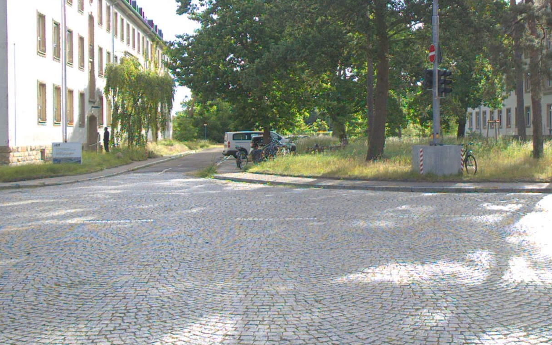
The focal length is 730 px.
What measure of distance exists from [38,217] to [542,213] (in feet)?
32.2

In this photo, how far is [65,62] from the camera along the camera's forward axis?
1724 inches

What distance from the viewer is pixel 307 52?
27.0 m

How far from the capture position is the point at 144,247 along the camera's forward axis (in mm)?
10468

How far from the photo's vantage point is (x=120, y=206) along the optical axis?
16478mm

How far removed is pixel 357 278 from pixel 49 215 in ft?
29.5

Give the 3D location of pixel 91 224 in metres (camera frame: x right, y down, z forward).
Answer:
(-3.25, 0.87, 13.30)

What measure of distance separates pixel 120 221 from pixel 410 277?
7.10 m

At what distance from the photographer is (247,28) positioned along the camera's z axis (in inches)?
1584

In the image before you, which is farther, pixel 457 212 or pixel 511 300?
pixel 457 212

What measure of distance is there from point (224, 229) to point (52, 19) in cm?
3266

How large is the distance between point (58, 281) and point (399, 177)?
1663cm

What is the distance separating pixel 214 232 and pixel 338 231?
1.99m

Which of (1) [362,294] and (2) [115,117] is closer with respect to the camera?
(1) [362,294]

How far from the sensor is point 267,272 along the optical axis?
8.35 m

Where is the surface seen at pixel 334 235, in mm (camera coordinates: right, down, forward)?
(909, 931, 11314)

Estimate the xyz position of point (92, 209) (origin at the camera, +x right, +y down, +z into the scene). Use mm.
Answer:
(-3890, 740, 15982)

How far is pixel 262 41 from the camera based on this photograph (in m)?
40.8

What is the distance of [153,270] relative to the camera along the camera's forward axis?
8604 millimetres

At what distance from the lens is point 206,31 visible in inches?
1613

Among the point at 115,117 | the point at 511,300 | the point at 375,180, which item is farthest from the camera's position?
the point at 115,117

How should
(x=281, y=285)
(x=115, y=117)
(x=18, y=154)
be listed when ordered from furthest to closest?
(x=115, y=117)
(x=18, y=154)
(x=281, y=285)

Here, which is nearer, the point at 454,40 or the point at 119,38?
the point at 454,40
